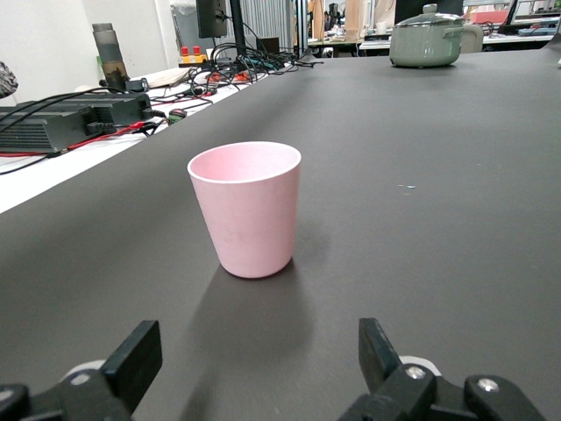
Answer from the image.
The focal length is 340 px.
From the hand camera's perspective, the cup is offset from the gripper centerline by 6.2 cm up.
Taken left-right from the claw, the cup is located 1.2 cm left.
